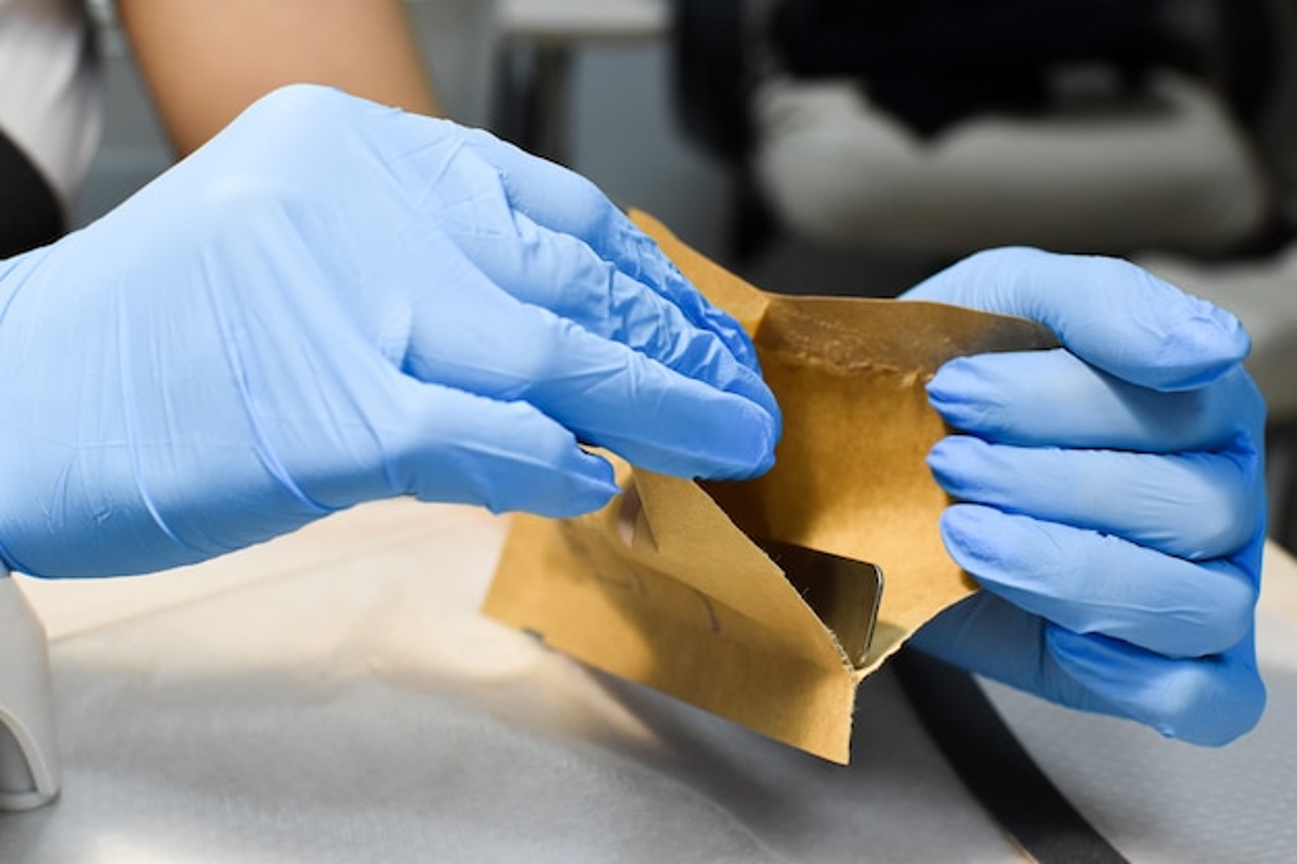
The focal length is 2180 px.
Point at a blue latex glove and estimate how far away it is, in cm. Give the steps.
Pixel: (1103, 498)
Edges: (1057, 257), (1165, 734)
Size in pixels = √((1165 − 1057)² + (734 − 257)²) = 489 px
True size ≈ 10.3 cm
Depth = focal length × true size ÷ size in pixels = 2180 × 10.3 ÷ 489 = 45.9 cm
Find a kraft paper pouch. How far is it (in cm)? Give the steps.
Pixel: (817, 496)
Edges: (622, 674), (966, 309)
Size in pixels = √((966 − 622)² + (674 − 309)²) = 502 px
True size ≈ 11.0 cm
Depth = focal length × true size ÷ size in pixels = 2180 × 11.0 ÷ 502 = 47.8 cm
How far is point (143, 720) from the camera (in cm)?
47.5
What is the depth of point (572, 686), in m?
0.50
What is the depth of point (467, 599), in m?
0.53
